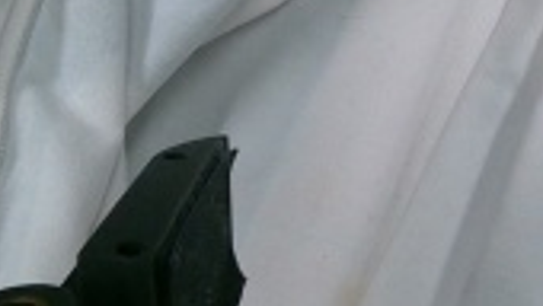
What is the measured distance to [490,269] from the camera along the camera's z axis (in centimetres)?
16.6

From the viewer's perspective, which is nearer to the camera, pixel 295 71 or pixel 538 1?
pixel 538 1

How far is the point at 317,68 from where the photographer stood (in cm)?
21.5

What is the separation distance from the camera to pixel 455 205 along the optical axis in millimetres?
191

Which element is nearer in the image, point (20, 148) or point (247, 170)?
point (20, 148)

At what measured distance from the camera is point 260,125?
215mm

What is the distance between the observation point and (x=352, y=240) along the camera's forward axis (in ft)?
0.65

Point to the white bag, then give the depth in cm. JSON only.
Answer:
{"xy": [429, 129], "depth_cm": 20.2}

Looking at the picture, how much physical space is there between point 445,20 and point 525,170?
62mm

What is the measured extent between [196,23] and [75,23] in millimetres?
31

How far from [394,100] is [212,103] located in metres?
0.06

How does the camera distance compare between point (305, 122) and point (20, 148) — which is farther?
point (305, 122)

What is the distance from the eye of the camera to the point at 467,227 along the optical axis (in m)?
0.19

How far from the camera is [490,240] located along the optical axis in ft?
0.55

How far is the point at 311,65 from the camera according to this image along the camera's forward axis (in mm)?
216

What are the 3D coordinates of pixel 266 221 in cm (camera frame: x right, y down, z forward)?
(-0.1, 2.1, 20.8)

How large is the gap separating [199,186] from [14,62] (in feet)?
0.34

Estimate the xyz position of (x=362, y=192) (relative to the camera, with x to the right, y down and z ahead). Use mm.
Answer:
(27, 12, 202)
